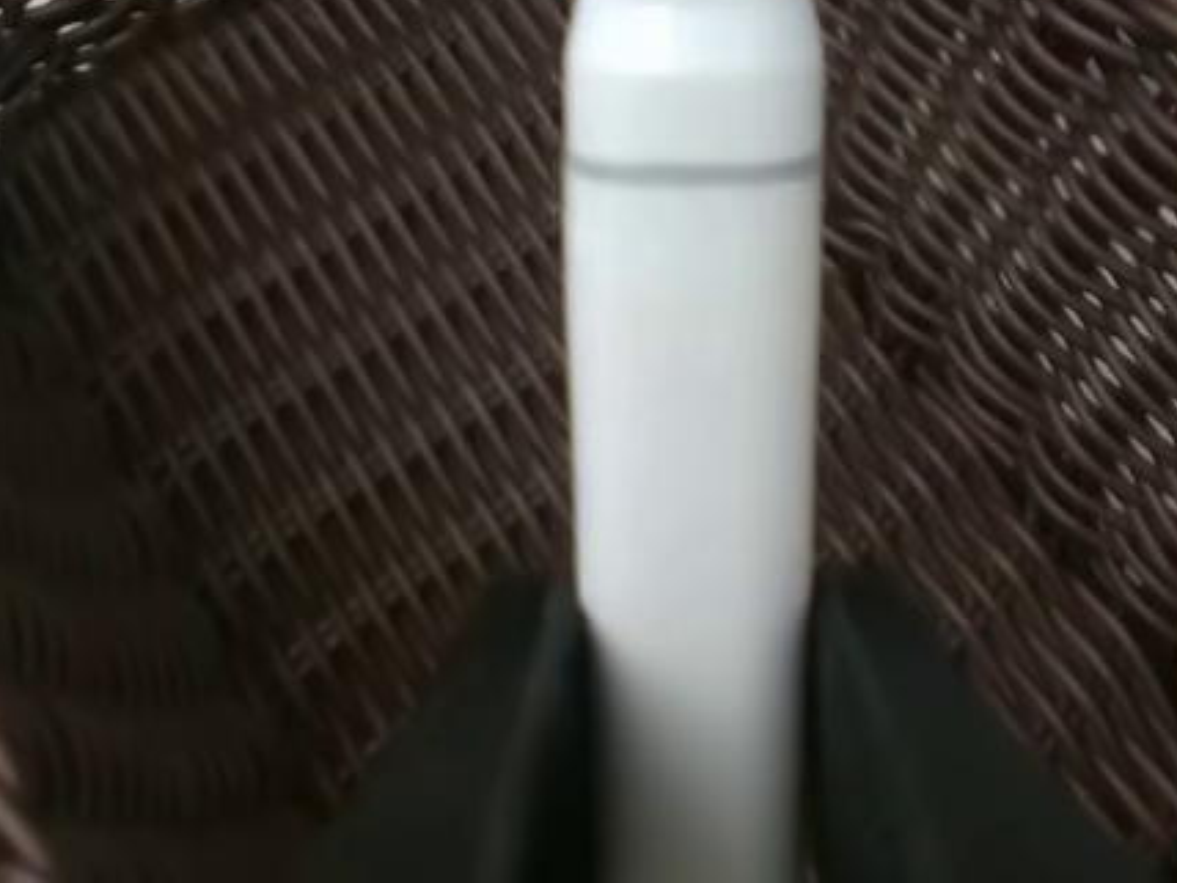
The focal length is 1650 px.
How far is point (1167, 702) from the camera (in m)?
0.267
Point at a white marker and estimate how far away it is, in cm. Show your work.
Location: (694, 37)
Edges: (567, 222), (818, 222)
Apparent span = 818 - 567 = 251 px
Actual span ~ 1.5 cm
Depth = focal length * actual span / apparent span = 1650 * 1.5 / 251 = 9.9 cm
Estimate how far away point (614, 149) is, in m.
0.096
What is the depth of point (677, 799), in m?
0.106
